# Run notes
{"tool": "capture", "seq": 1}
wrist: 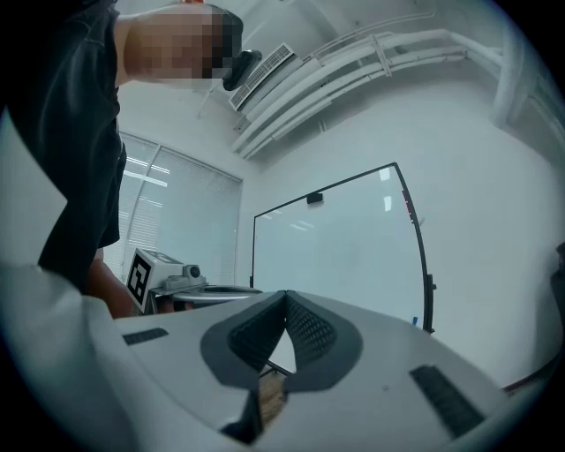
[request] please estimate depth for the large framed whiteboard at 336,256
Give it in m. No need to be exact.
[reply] 0.8 m
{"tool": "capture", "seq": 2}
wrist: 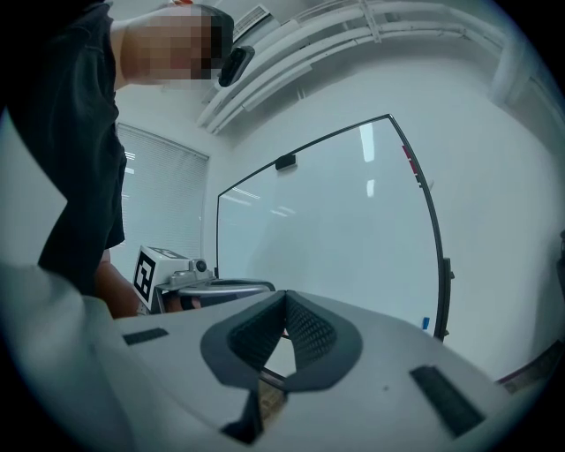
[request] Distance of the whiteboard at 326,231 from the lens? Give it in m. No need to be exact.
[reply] 0.5 m
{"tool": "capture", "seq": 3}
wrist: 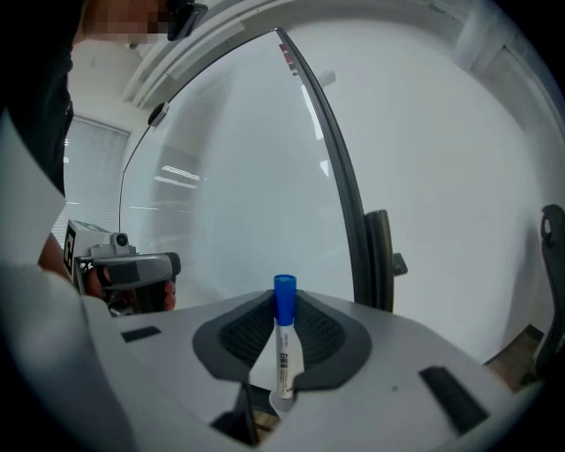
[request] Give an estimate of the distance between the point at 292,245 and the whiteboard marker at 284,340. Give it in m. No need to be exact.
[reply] 0.1 m
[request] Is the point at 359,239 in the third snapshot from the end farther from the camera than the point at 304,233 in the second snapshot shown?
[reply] yes
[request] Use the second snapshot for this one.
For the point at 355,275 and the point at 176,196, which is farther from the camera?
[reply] the point at 176,196
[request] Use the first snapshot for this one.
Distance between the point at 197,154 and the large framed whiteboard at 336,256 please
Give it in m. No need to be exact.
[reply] 1.9 m
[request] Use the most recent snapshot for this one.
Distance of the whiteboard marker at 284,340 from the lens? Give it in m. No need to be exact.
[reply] 0.1 m
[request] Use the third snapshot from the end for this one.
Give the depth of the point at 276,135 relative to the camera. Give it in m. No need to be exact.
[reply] 1.6 m
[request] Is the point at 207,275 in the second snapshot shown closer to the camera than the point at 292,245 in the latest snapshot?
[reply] no
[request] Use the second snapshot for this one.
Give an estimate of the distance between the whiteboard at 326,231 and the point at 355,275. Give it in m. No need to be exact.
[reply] 0.2 m
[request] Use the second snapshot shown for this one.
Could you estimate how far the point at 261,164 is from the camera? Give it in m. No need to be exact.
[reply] 1.3 m
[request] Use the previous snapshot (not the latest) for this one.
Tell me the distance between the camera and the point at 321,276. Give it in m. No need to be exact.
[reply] 0.5 m
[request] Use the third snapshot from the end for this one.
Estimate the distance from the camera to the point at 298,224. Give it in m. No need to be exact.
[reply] 1.0 m
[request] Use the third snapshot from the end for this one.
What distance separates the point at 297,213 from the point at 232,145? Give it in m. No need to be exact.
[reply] 1.7 m
